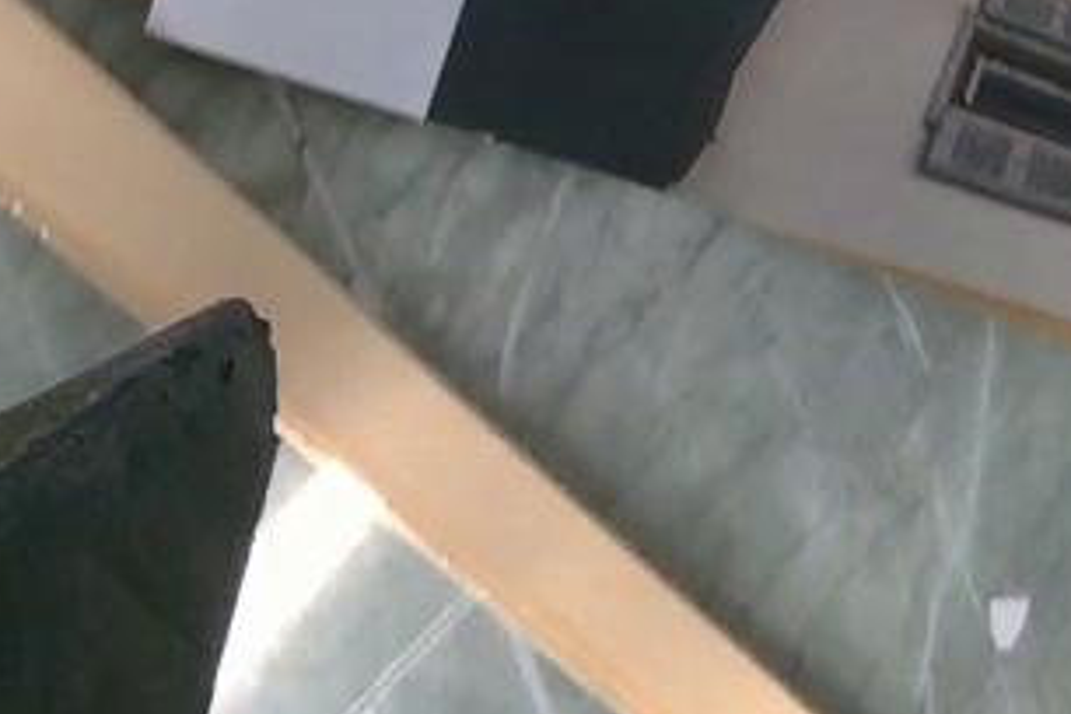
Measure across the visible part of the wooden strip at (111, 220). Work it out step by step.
Physical span ~ 1.9 cm
Edges: (74, 263), (179, 145)
Span in the image = sqrt((179 - 74)**2 + (263 - 145)**2) = 158 px
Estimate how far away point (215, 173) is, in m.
0.18
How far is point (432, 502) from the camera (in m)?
0.20
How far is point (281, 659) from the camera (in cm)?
21.2
